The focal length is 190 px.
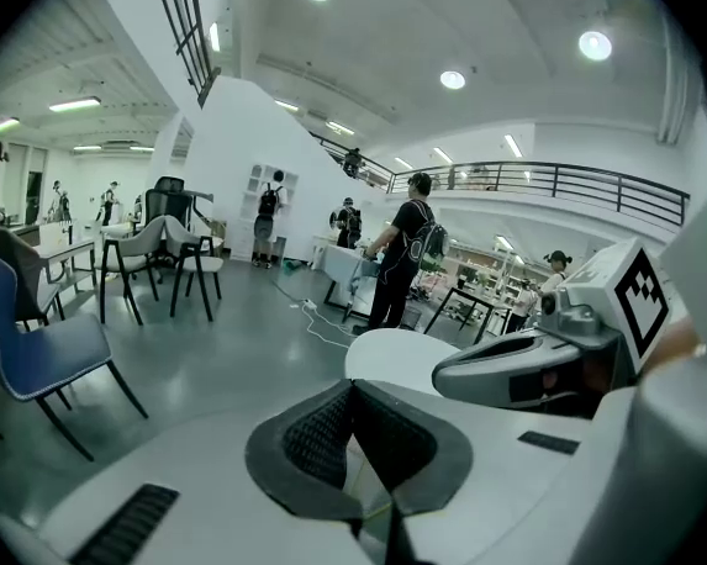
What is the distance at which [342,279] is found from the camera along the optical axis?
6.323 ft

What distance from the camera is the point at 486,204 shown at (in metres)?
3.642

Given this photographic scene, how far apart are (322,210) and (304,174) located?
931mm

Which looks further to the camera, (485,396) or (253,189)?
(253,189)

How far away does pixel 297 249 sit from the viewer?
4304mm

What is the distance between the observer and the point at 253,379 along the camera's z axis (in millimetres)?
1009

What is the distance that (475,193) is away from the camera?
376.5 cm

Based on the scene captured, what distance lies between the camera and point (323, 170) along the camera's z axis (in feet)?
13.106

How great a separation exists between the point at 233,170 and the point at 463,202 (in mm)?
5236

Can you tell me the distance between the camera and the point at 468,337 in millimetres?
2844

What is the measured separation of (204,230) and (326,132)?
26.627 ft

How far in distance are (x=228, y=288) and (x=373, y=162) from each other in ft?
20.687

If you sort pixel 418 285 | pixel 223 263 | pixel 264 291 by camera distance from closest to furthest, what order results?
pixel 264 291, pixel 223 263, pixel 418 285

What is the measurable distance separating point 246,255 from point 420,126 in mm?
7175

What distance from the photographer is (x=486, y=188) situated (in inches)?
156.98

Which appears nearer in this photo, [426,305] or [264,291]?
[264,291]

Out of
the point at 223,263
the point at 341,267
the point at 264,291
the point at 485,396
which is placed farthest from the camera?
the point at 223,263

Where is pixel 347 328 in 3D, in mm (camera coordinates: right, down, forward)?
(-68, 517, 2043)

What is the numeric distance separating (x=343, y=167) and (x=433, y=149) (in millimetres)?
4021

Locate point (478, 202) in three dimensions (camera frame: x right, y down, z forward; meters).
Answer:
(2.966, -1.906, 3.818)

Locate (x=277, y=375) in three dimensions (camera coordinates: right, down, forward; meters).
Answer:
(-0.509, 0.623, 1.113)

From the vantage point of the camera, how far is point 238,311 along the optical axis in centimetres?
167.8
